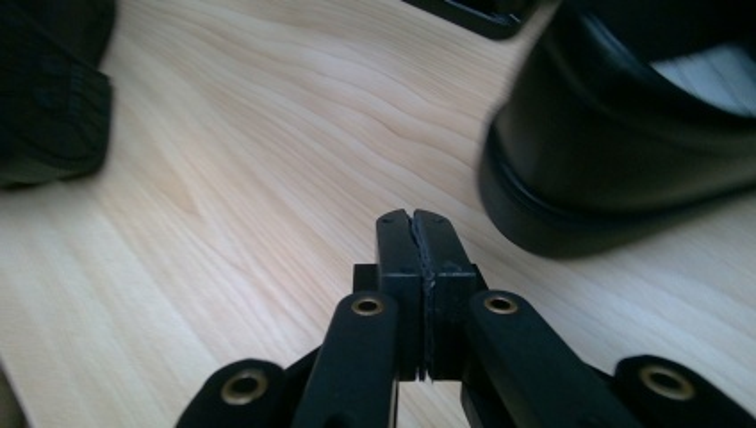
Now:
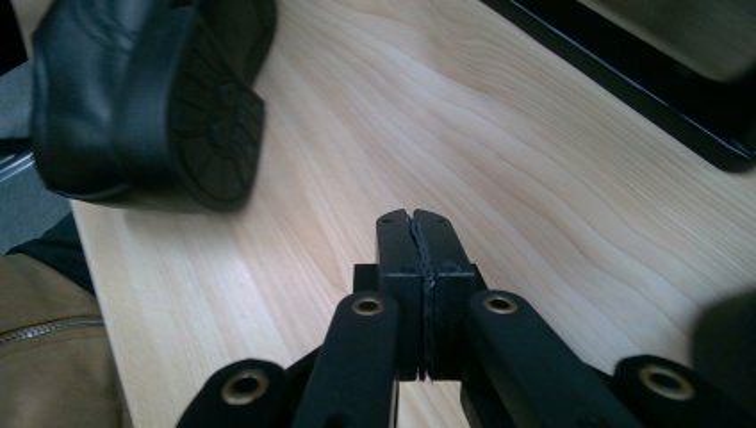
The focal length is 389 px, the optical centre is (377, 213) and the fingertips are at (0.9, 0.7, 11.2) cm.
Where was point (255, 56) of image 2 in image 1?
[95, 38]
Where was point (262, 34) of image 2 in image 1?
[98, 18]
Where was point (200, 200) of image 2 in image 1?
[33, 156]
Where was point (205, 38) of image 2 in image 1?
[11, 11]
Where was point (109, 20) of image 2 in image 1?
out of view
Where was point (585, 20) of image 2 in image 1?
out of view
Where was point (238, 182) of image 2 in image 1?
[83, 144]
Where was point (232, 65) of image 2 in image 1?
[55, 39]
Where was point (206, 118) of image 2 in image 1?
[25, 82]
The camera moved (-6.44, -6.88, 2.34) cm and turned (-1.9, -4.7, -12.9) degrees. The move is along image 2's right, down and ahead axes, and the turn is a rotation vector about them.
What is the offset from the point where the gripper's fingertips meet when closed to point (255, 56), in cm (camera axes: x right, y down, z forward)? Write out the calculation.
Match in image 1: (95, 38)
Lens distortion: small
With the camera's turn undone = (95, 38) rotated by (1.9, 4.7, 12.9) degrees = (181, -22)
Shift in y = -22 - 56 = -78 px
Pixels from centre = -22 - 213 = -235 px
Depth = (focal length * move down - pixels from centre * move ahead) / shift = (389 * (-6.88) - (-235) * 2.34) / (-78) = (-2676.32 - (-549.9)) / (-78) = -2126.42 / (-78) = 27.3 cm
Right of the camera = (x - centre x) * depth / focal length = (255 - 377) * 27.3 / 389 = -8.6 cm
Down from the camera = (y - centre y) * depth / focal length = (56 - 213) * 27.3 / 389 = -11.0 cm
From the fingertips = (right, down, depth) - fingertips = (-8.6, -11.0, 27.3) - (0.9, 0.7, 11.2) = (-9.5, -11.7, 16.1) cm
If I closed now, would that point be between the fingertips? no
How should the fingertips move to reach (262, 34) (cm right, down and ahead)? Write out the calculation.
Match in image 1: (98, 18)
Lens distortion: small
With the camera's turn undone = (98, 18) rotated by (1.9, 4.7, 12.9) degrees = (188, -41)
Shift in y = -41 - 34 = -75 px
Pixels from centre = -41 - 213 = -254 px
Depth = (focal length * move down - pixels from centre * move ahead) / shift = (389 * (-6.88) - (-254) * 2.34) / (-75) = (-2676.32 - (-594.36)) / (-75) = -2081.96 / (-75) = 27.8 cm
Right of the camera = (x - centre x) * depth / focal length = (262 - 377) * 27.8 / 389 = -8.2 cm
Down from the camera = (y - centre y) * depth / focal length = (34 - 213) * 27.8 / 389 = -12.8 cm
From the fingertips = (right, down, depth) - fingertips = (-8.2, -12.8, 27.8) - (0.9, 0.7, 11.2) = (-9.1, -13.5, 16.6) cm
If I closed now, would that point be between the fingertips? no
